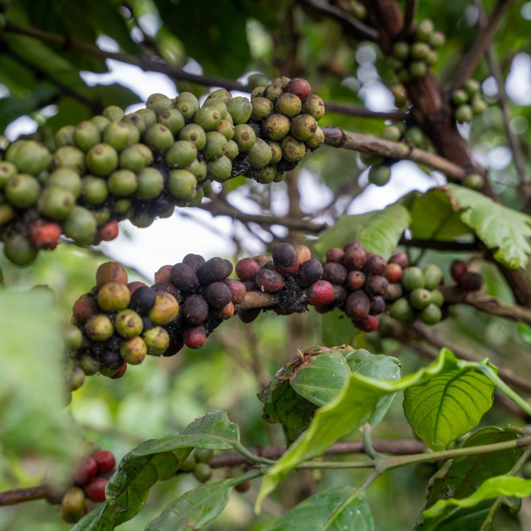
The direct distance between the green coffee cherry seen at (80,225) and the large green leaf seen at (351,414) works out to 135 mm.
The estimated width of the green coffee cherry seen at (80,225) is 13 mm.
Looking through the camera, the green coffee cherry seen at (80,225) is about 344 mm away.
